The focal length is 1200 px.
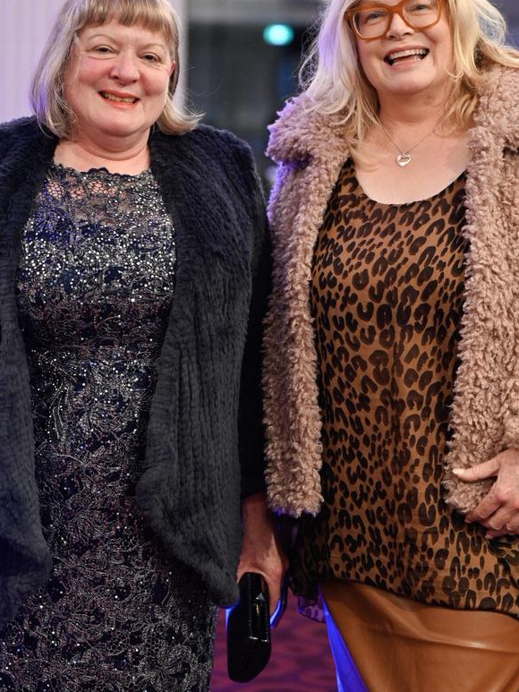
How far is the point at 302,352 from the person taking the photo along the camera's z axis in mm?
2131

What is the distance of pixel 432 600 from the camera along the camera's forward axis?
6.63 feet

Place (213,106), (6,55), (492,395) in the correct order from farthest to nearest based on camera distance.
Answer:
(213,106), (6,55), (492,395)

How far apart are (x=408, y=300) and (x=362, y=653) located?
2.10 ft

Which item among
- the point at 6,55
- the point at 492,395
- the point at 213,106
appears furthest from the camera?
the point at 213,106

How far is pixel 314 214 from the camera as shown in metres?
2.16

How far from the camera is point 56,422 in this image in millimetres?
1962

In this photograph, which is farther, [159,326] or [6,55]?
[6,55]

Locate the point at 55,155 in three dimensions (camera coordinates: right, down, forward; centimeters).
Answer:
(-35, -33, 208)

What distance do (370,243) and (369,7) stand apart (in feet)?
1.44

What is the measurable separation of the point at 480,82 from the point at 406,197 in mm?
246

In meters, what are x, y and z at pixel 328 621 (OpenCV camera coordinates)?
(0.13, 0.51, 2.24)

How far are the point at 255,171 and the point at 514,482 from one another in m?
0.74

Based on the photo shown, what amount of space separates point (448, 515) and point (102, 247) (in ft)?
2.39

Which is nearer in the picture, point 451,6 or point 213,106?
point 451,6

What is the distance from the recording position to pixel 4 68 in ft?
12.6

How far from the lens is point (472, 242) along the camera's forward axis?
1.97m

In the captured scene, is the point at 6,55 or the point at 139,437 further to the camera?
the point at 6,55

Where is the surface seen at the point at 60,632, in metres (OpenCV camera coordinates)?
(-0.33, 0.47, 1.98)

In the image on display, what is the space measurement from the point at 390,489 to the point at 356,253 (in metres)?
0.41

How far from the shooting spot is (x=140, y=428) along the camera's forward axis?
1.98 meters

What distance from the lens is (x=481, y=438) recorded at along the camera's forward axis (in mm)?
1984

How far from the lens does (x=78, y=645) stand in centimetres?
198
